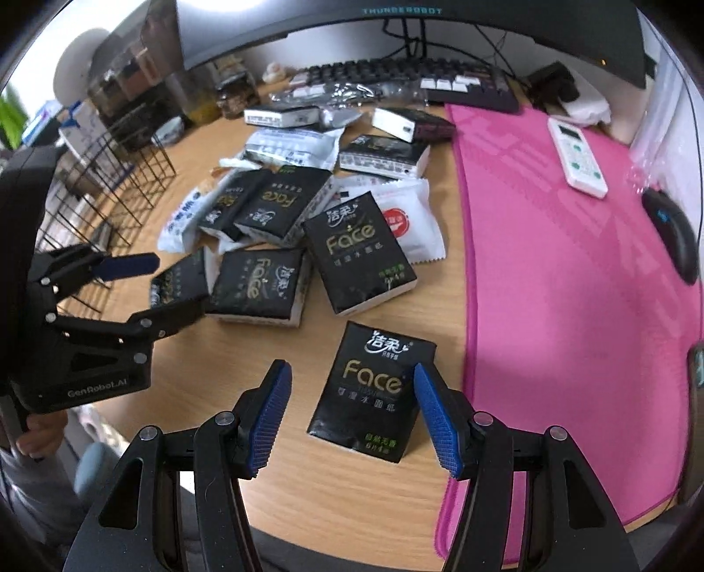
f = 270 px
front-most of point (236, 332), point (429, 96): Point (236, 332).
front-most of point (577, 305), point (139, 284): Point (577, 305).
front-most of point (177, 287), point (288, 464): Point (288, 464).
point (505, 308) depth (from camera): 13.9 cm.
